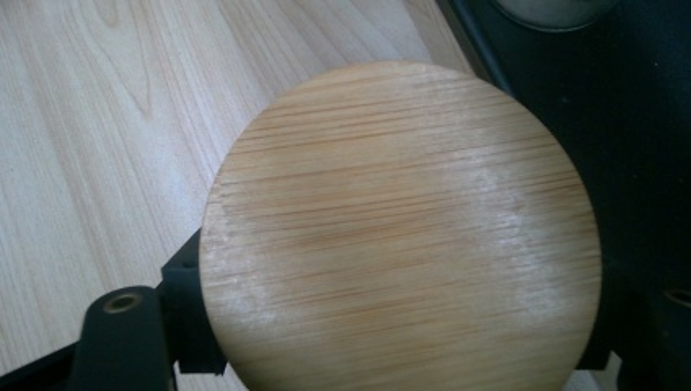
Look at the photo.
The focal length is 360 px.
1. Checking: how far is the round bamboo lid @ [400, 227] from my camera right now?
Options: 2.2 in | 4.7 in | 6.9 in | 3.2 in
2.2 in
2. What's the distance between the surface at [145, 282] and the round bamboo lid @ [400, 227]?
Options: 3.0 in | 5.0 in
5.0 in
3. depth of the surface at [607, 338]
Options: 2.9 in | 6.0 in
2.9 in
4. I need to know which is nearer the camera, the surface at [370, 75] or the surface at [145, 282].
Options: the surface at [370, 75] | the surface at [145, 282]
the surface at [370, 75]
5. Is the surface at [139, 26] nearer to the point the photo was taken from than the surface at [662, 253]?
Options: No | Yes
No
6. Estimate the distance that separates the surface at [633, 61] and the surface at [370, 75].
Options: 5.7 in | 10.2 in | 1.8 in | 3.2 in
5.7 in
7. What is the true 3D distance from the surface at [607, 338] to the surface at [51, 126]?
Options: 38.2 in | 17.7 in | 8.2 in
8.2 in
